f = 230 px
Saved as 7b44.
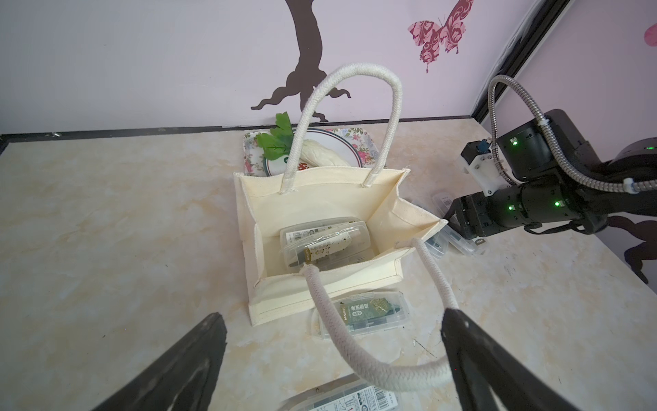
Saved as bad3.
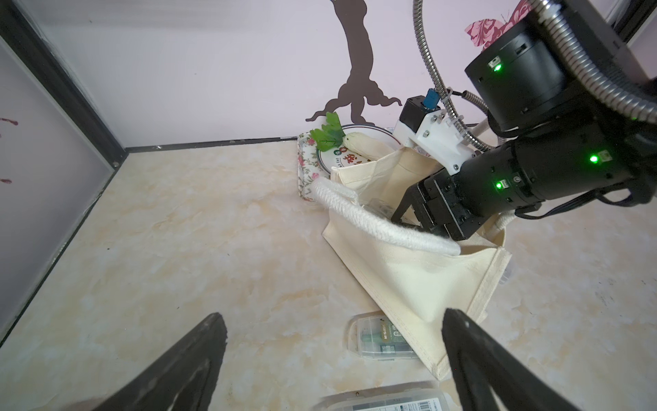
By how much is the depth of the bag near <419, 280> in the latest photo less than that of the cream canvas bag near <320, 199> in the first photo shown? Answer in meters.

0.097

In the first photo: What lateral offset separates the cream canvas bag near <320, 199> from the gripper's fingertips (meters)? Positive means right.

-0.015

